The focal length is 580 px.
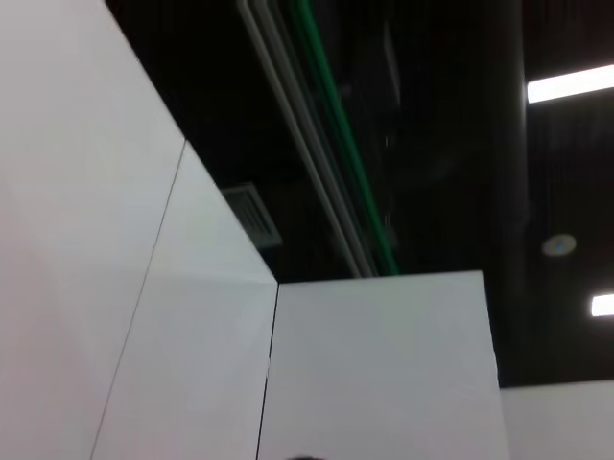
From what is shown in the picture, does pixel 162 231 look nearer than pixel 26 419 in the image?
No

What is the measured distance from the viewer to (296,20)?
7.787 feet

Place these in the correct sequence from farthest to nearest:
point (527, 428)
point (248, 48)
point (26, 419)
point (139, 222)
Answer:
point (248, 48), point (527, 428), point (139, 222), point (26, 419)

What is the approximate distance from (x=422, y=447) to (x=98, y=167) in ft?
2.081

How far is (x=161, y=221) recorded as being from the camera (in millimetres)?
757

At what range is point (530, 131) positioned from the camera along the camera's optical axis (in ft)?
9.523

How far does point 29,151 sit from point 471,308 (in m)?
0.797

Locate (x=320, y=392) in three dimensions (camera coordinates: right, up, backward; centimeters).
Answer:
(3.5, -27.3, -100.1)

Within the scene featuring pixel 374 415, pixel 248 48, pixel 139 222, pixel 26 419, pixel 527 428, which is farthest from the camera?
pixel 248 48

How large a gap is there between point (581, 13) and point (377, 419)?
2.122m

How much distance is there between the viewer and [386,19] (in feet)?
7.895

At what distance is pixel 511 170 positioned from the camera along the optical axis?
3.110 metres

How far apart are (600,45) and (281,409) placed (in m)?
2.279

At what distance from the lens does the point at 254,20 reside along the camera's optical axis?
7.562 ft

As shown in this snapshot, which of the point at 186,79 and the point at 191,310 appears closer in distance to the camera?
the point at 191,310

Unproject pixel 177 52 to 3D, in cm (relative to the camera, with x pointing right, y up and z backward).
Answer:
(-50.7, 74.3, -241.3)

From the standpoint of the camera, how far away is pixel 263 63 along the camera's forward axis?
2.470 m

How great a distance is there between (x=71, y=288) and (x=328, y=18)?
2.067 metres

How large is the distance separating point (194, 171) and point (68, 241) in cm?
32.6

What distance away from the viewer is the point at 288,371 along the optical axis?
104.1cm

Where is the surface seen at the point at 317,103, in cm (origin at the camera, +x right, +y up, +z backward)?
(7.7, 60.7, -272.6)

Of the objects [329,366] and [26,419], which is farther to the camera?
[329,366]

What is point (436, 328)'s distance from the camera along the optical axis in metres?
1.048
